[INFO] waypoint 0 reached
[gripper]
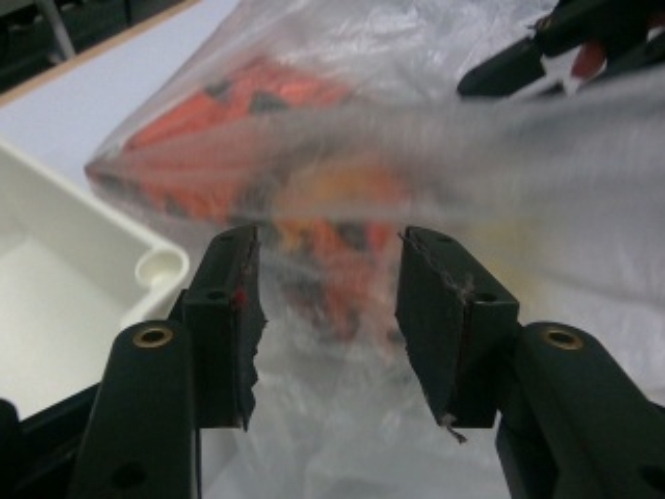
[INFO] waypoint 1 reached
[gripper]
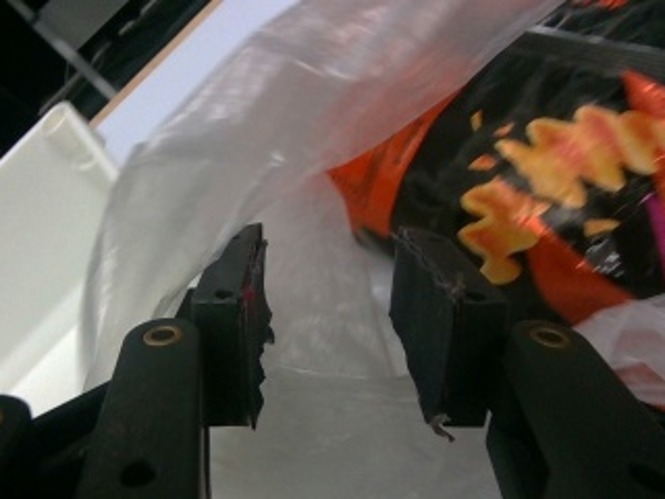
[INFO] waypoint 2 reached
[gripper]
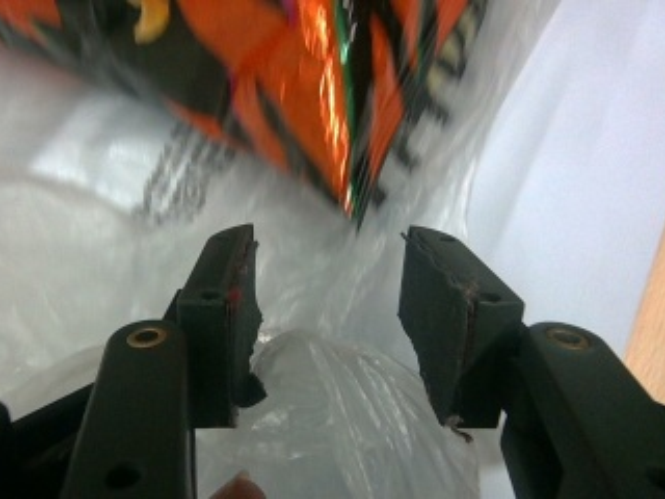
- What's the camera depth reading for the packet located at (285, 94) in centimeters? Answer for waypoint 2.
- ~12.0 centimetres.
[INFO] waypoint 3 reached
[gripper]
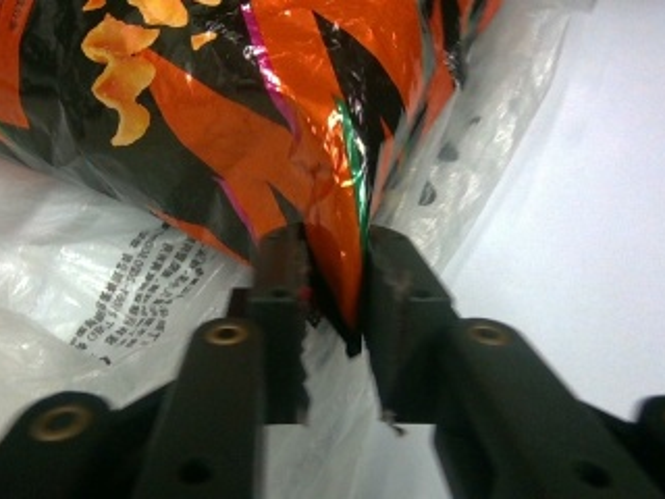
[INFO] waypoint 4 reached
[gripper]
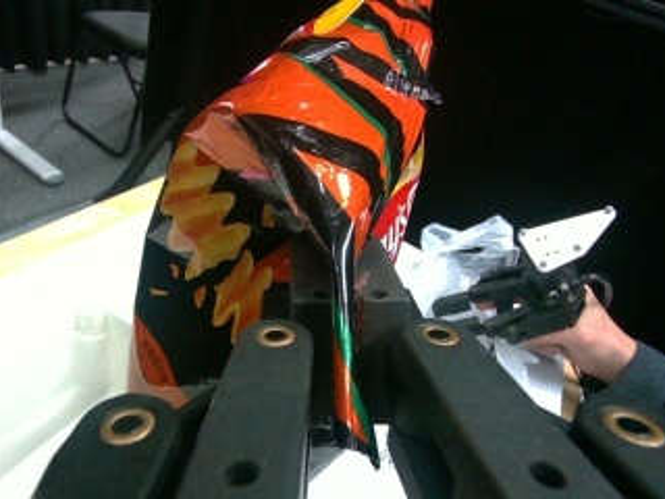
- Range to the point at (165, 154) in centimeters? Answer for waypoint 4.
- ~169.7 centimetres.
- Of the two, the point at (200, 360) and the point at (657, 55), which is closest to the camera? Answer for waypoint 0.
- The point at (200, 360).
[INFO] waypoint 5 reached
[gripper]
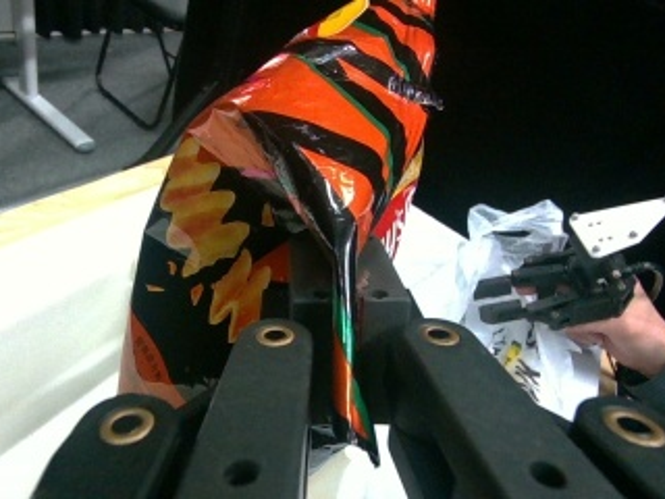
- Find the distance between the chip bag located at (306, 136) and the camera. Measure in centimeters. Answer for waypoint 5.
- ~9.0 centimetres.
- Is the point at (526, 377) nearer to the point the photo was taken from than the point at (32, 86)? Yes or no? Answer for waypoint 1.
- Yes.
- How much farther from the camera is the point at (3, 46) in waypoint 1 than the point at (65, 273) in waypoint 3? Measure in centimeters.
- 127.3 centimetres.
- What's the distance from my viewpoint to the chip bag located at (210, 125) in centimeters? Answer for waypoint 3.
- ~9.0 centimetres.
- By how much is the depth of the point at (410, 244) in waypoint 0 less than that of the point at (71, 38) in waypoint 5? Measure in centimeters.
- 193.0 centimetres.
